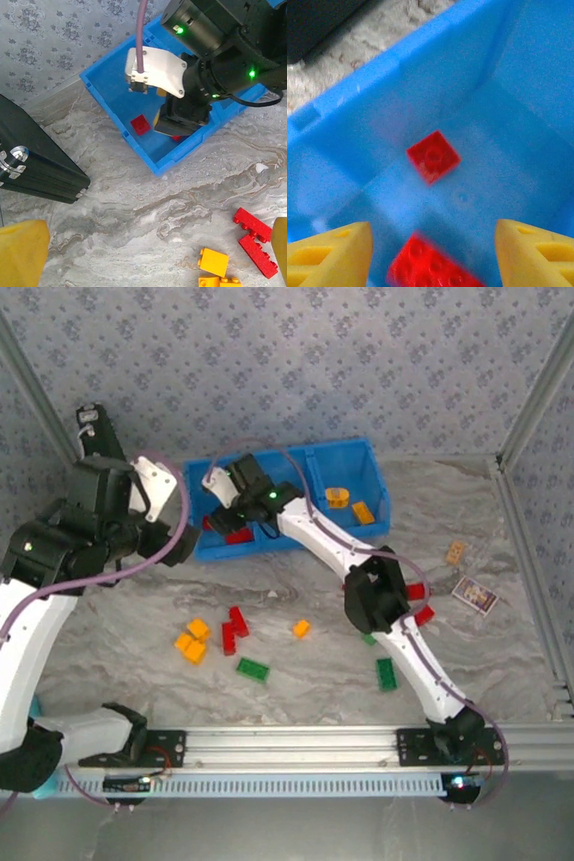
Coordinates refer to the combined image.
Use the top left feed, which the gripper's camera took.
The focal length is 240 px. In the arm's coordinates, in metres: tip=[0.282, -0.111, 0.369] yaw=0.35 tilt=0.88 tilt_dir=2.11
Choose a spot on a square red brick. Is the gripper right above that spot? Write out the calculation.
Square red brick: at (140, 125)
Going straight down, the gripper lands at: (203, 244)
Error right in the picture ≈ -0.111 m
Error up in the picture ≈ 0.226 m
Picture right, in the arm's axes = (cos(yaw), sin(yaw)) = (cos(0.35), sin(0.35)) = (0.939, 0.343)
Picture up, in the arm's axes = (-sin(yaw), cos(yaw)) = (-0.343, 0.939)
Move = error right × picture right + error up × picture up = -0.111 × (0.939, 0.343) + 0.226 × (-0.343, 0.939) = (-0.182, 0.174) m
New position = tip + move = (0.282, -0.111) + (-0.182, 0.174) = (0.100, 0.063) m
Distance to move = √((-0.182)² + 0.174²) = 0.252 m
Lined up (within 0.02 m)? 0.252 ≥ 0.02, so no
